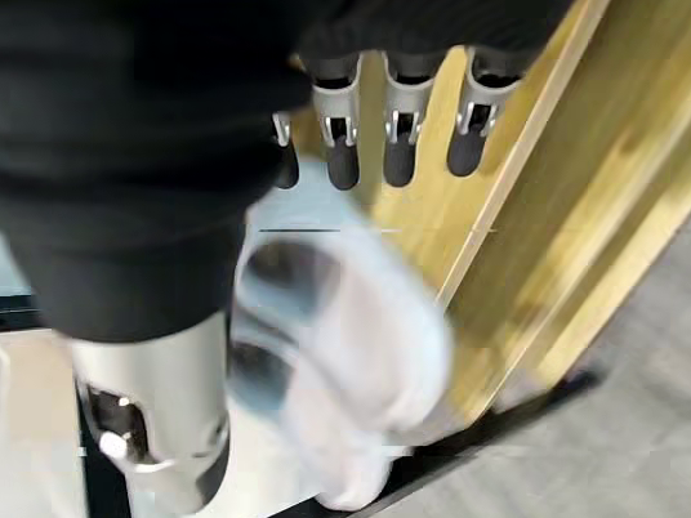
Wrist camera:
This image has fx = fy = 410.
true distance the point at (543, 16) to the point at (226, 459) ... 0.094 m
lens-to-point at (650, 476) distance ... 0.547 m
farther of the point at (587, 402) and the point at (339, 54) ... the point at (587, 402)
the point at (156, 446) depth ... 0.064 m
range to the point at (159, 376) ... 0.059 m
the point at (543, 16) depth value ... 0.062 m
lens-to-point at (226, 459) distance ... 0.079 m
